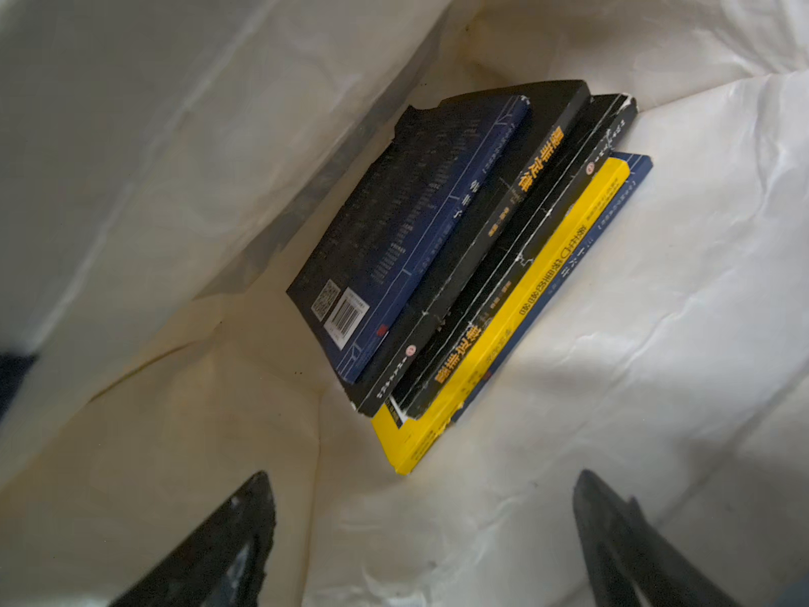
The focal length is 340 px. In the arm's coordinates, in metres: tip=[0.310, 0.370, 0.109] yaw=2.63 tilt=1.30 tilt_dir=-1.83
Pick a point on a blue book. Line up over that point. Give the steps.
Blue book: pixel (638, 163)
Where the gripper would land: (535, 531)
Offset right in the picture: about 0.096 m
Offset up in the picture: about 0.141 m
Picture right, in the arm's axes = (cos(yaw), sin(yaw)) = (cos(2.63), sin(2.63)) = (-0.872, 0.490)
Picture up, in the arm's axes = (-sin(yaw), cos(yaw)) = (-0.490, -0.872)
Move = offset right * picture right + offset up * picture up = 0.096 * (-0.872, 0.490) + 0.141 * (-0.490, -0.872) = (-0.153, -0.076) m
New position = tip + move = (0.310, 0.370) + (-0.153, -0.076) = (0.157, 0.294) m
Distance to move = sqrt((-0.153)^2 + (-0.076)^2) = 0.171 m
Lined up before moving (within 0.02 m)? 0.171 >= 0.02, so no
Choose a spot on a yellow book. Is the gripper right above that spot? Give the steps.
Yellow book: pixel (406, 435)
Where the gripper would land: (535, 531)
Offset right in the picture: about -0.061 m
Offset up in the picture: about 0.048 m
Picture right, in the arm's axes = (cos(yaw), sin(yaw)) = (cos(2.63), sin(2.63)) = (-0.872, 0.490)
Picture up, in the arm's axes = (-sin(yaw), cos(yaw)) = (-0.490, -0.872)
Move = offset right * picture right + offset up * picture up = -0.061 * (-0.872, 0.490) + 0.048 * (-0.490, -0.872) = (0.030, -0.072) m
New position = tip + move = (0.310, 0.370) + (0.030, -0.072) = (0.340, 0.298) m
Distance to move = sqrt(0.030^2 + (-0.072)^2) = 0.078 m
Lined up (within 0.02 m)? 0.078 >= 0.02, so no
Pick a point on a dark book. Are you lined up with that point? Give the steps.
Dark book: pixel (352, 287)
Where the gripper would land: (535, 531)
Offset right in the picture: about -0.068 m
Offset up in the picture: about 0.126 m
Picture right, in the arm's axes = (cos(yaw), sin(yaw)) = (cos(2.63), sin(2.63)) = (-0.872, 0.490)
Picture up, in the arm's axes = (-sin(yaw), cos(yaw)) = (-0.490, -0.872)
Move = offset right * picture right + offset up * picture up = -0.068 * (-0.872, 0.490) + 0.126 * (-0.490, -0.872) = (-0.002, -0.143) m
New position = tip + move = (0.310, 0.370) + (-0.002, -0.143) = (0.308, 0.227) m
Distance to move = sqrt((-0.002)^2 + (-0.143)^2) = 0.143 m
Lined up (within 0.02 m)? 0.143 >= 0.02, so no
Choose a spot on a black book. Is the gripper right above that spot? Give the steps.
Black book: pixel (605, 121)
Where the gripper would land: (535, 531)
Offset right in the picture: about 0.092 m
Offset up in the picture: about 0.158 m
Picture right, in the arm's axes = (cos(yaw), sin(yaw)) = (cos(2.63), sin(2.63)) = (-0.872, 0.490)
Picture up, in the arm's axes = (-sin(yaw), cos(yaw)) = (-0.490, -0.872)
Move = offset right * picture right + offset up * picture up = 0.092 * (-0.872, 0.490) + 0.158 * (-0.490, -0.872) = (-0.158, -0.093) m
New position = tip + move = (0.310, 0.370) + (-0.158, -0.093) = (0.152, 0.277) m
Distance to move = sqrt((-0.158)^2 + (-0.093)^2) = 0.183 m
Lined up (within 0.02 m)? 0.183 >= 0.02, so no
